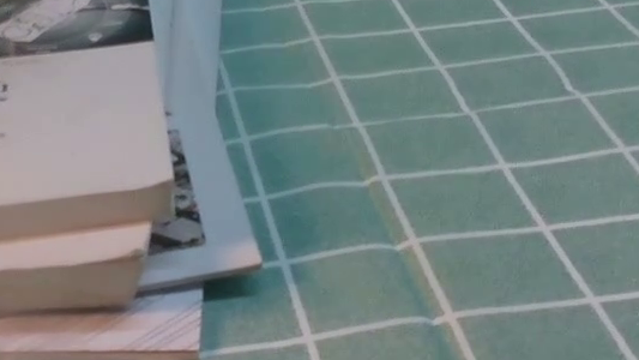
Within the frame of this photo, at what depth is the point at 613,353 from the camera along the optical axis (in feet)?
1.087

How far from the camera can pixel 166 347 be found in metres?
0.334

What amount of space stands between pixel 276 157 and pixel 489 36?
0.445ft

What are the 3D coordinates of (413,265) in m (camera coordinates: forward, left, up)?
(0.369, -0.031, -0.029)

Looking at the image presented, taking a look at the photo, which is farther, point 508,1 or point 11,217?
point 508,1

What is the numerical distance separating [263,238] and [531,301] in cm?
9.4

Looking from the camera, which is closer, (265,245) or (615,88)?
(265,245)

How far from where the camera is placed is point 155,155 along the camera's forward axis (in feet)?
1.122

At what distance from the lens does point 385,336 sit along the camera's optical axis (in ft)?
1.112

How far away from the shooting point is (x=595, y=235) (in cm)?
37.9

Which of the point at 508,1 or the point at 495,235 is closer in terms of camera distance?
the point at 495,235

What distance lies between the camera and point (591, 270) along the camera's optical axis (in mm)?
364

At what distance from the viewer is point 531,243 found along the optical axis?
37.7cm

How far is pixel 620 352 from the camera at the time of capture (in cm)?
33.1

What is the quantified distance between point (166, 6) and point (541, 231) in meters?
0.203

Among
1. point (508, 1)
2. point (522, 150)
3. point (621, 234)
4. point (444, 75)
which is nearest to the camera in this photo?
point (621, 234)

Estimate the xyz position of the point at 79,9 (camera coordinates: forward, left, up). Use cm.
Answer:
(42.9, 9.6, 6.8)

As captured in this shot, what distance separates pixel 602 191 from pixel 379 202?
80 millimetres

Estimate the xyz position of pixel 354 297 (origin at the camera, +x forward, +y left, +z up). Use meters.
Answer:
(0.356, -0.011, -0.038)

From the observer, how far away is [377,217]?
39.2 cm

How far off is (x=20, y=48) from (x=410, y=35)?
19.0 centimetres

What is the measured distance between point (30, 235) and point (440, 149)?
6.73 inches

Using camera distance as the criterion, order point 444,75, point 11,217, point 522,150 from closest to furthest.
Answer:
point 11,217 < point 522,150 < point 444,75
